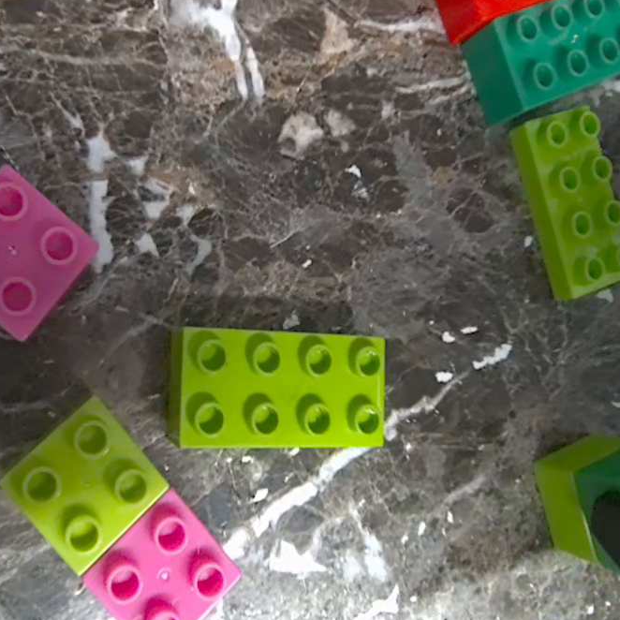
**Find the depth of the lime green lego brick at x=566, y=170. Measure in centimeters.**
23.2 centimetres

**Okay, and how long is the green toy block at x=259, y=389, in centimeters?**
6.6 centimetres

**Could you tell me how long the lime green lego brick at x=566, y=170 is in the real world, in centimeters?**
6.2 centimetres

**The pink brick at x=9, y=252 to the lime green lego brick at x=566, y=170, how far, in centimeters?**
19.3 centimetres

